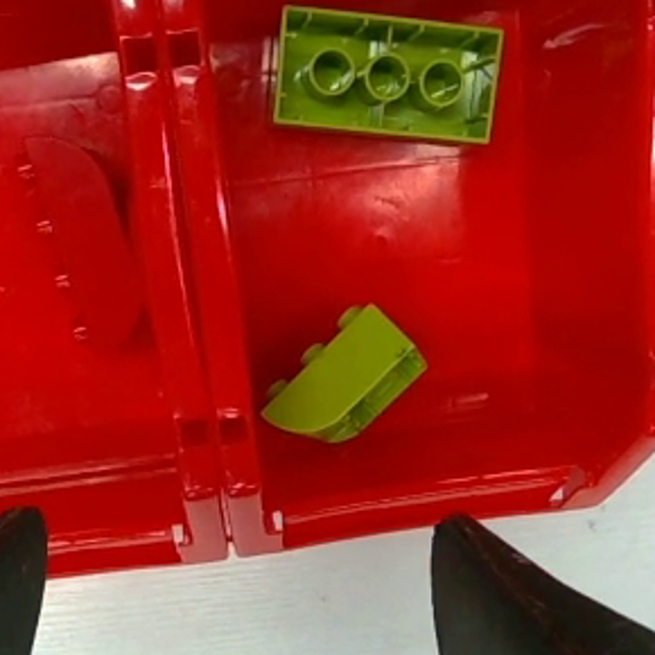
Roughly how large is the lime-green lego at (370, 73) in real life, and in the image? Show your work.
Real size ≈ 6.3 cm
Opposite edges: (279, 64), (495, 87)
Size in the image = √((495 − 279)² + (87 − 64)²) = 217 px
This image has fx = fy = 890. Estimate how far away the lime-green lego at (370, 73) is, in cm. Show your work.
Distance = focal length × real size ÷ size in the image = 890 × 6.3 ÷ 217 = 25.8 cm
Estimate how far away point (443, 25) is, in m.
0.242
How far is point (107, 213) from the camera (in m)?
0.243
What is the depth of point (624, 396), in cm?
23.8
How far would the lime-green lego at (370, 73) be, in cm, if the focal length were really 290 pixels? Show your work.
Distance = focal length × real size ÷ size in the image = 290 × 6.3 ÷ 217 = 8.4 cm
